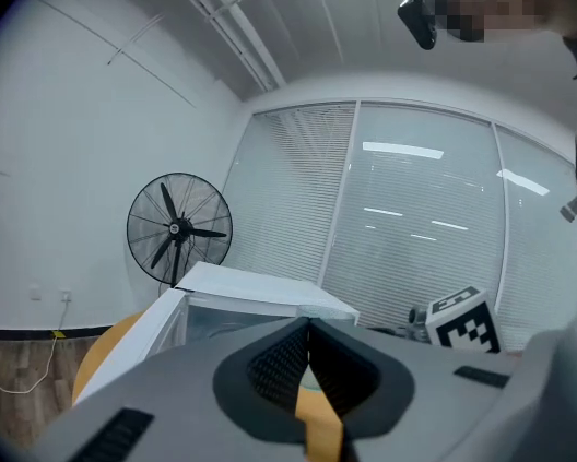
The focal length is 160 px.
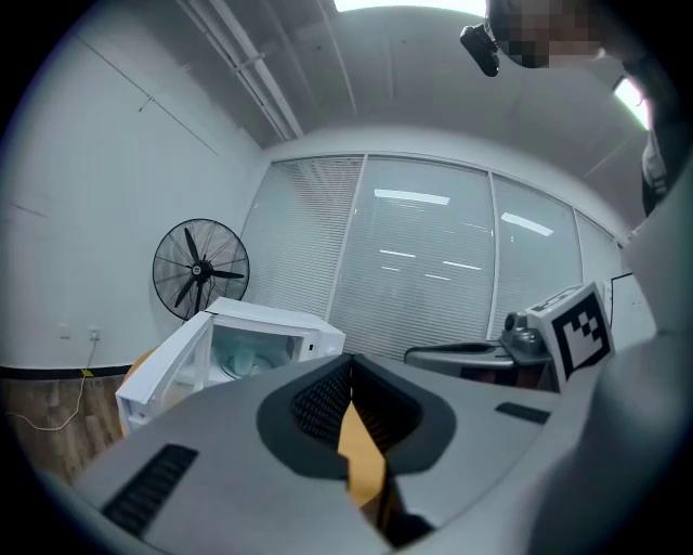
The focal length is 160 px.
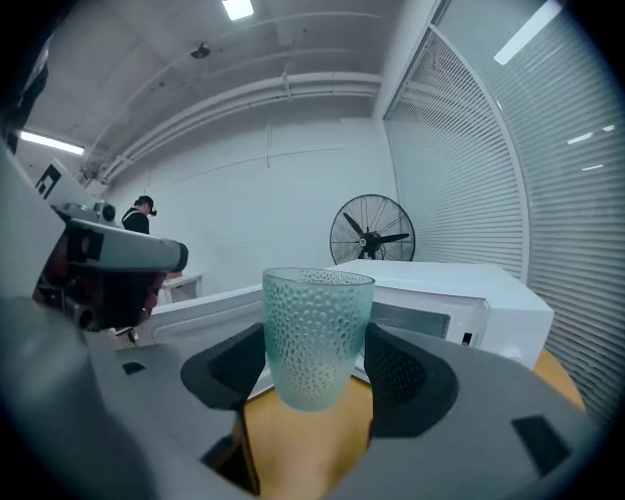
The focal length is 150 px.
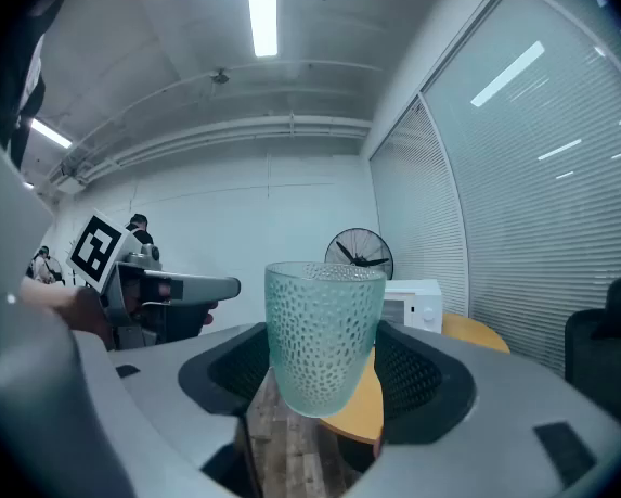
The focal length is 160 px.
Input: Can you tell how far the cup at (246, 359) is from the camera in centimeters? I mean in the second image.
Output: Approximately 53 centimetres.
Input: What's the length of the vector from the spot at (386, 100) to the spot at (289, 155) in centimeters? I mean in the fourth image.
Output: Approximately 141 centimetres.
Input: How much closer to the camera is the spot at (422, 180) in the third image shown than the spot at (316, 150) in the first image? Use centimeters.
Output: 24 centimetres.
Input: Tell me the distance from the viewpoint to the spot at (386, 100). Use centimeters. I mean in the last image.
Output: Approximately 125 centimetres.
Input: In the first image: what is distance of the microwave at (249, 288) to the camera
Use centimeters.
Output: Approximately 39 centimetres.
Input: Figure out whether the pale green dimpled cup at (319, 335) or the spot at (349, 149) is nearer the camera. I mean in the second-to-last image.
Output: The pale green dimpled cup at (319, 335).
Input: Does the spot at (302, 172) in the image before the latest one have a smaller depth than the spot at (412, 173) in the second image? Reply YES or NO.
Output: NO.
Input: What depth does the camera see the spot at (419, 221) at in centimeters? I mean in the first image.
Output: Approximately 77 centimetres.
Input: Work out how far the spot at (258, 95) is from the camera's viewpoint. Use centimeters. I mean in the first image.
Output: Approximately 162 centimetres.
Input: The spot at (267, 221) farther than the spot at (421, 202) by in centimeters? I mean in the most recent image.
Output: Approximately 91 centimetres.
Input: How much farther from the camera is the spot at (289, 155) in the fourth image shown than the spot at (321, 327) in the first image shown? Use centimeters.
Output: 202 centimetres.
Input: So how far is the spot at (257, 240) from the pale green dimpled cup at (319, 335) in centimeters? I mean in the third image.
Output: Approximately 174 centimetres.
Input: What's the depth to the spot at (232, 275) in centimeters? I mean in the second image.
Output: Approximately 109 centimetres.
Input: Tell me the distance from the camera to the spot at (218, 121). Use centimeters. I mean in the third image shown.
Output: Approximately 165 centimetres.
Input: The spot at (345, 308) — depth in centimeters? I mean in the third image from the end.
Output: Approximately 109 centimetres.
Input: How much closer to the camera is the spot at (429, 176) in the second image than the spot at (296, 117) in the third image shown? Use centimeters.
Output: 47 centimetres.
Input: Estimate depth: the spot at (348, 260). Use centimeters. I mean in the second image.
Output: Approximately 114 centimetres.
